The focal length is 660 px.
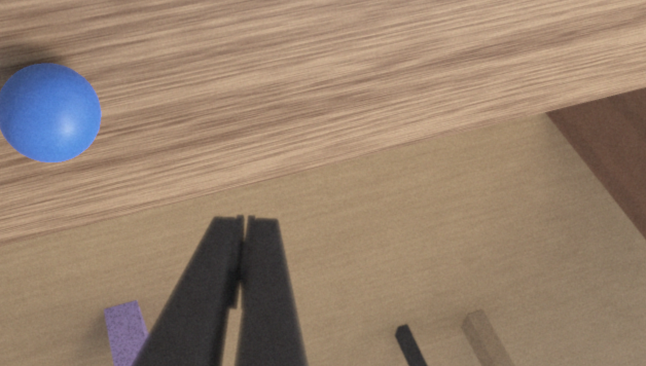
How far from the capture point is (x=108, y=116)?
322mm

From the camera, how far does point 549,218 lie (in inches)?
89.81

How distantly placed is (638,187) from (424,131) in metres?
1.238

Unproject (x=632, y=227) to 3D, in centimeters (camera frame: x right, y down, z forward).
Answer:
(119.6, 17.5, 260.4)

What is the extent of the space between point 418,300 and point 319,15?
2201 millimetres

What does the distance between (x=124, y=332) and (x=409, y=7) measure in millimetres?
1549

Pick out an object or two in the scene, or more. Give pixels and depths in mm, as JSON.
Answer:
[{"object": "ball", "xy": [48, 112], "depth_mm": 260}]

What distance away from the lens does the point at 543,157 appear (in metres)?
1.949

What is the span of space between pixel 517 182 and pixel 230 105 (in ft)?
5.840

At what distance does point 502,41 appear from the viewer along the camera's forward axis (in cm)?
38.6

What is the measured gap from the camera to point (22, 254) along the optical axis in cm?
145.3

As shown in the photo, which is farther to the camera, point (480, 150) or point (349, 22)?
point (480, 150)

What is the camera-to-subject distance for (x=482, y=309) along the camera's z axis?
2.723m

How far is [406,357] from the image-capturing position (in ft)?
8.291

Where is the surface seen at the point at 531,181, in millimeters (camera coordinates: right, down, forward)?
(633, -4, 2033)

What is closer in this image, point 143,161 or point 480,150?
point 143,161

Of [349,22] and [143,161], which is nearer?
[349,22]

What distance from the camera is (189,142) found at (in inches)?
14.01
